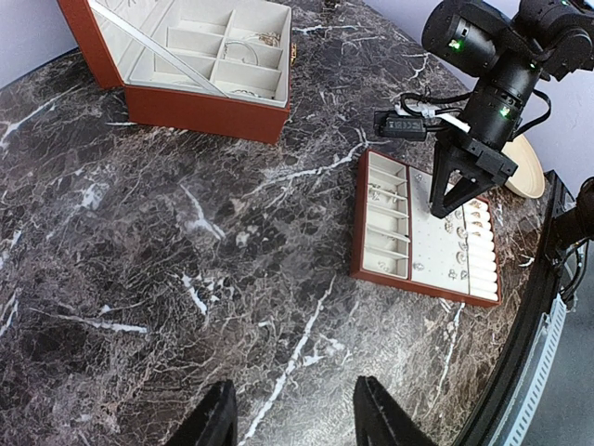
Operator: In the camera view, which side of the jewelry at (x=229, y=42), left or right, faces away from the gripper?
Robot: left
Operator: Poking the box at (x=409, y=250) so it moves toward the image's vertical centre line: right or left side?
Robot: right
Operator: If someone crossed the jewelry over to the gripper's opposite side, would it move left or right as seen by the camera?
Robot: right
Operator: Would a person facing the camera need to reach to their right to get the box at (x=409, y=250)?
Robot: no
